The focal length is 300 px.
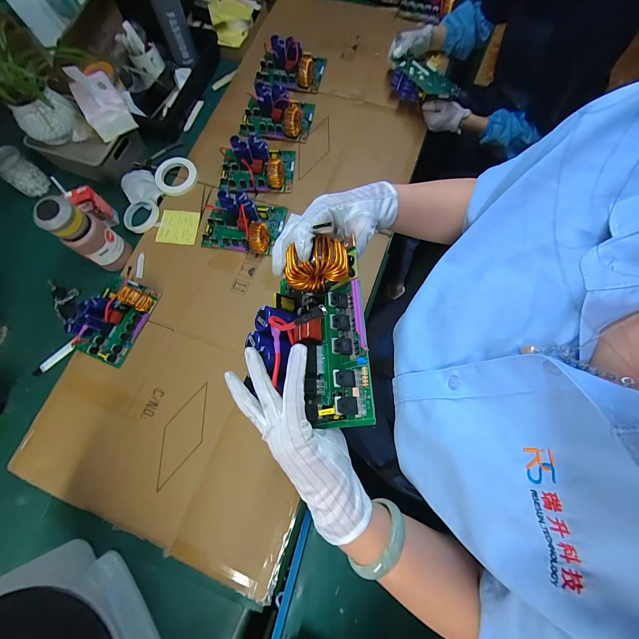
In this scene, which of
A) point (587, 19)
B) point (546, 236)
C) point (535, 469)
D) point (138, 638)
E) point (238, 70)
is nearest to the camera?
point (535, 469)

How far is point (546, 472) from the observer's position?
0.204m

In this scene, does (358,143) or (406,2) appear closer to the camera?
(358,143)

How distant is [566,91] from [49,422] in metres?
1.538

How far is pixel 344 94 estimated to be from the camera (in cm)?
88.2

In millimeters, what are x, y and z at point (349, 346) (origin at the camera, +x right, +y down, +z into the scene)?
(28, 25, 284)

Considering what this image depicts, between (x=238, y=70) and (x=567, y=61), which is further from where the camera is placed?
(x=238, y=70)

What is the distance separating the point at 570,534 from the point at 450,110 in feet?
3.022

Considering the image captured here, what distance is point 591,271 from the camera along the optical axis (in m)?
0.171

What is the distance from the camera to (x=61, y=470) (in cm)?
64.2

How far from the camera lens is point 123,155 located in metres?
0.815

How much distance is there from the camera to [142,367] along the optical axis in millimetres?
692

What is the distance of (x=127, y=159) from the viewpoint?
825 millimetres

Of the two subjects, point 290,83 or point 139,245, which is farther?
point 290,83

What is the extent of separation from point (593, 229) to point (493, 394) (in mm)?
138

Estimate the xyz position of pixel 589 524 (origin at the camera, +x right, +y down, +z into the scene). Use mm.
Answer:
(162, 123, 182)

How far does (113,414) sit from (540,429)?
2.538 ft

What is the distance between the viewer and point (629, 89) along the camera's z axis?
21.3cm

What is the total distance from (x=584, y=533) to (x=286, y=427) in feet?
0.714

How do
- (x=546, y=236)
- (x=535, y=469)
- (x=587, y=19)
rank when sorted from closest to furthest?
(x=535, y=469)
(x=546, y=236)
(x=587, y=19)

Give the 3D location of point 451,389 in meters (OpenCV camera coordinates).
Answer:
(0.121, 0.064, 0.278)

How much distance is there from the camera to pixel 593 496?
0.180 meters

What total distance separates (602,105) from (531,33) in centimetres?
74.9
